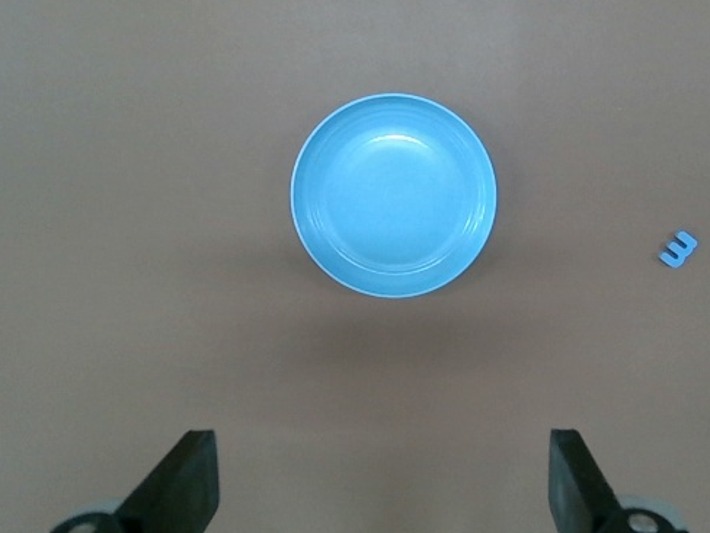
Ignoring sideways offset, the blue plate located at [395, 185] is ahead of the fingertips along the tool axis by 40.2 centimeters.
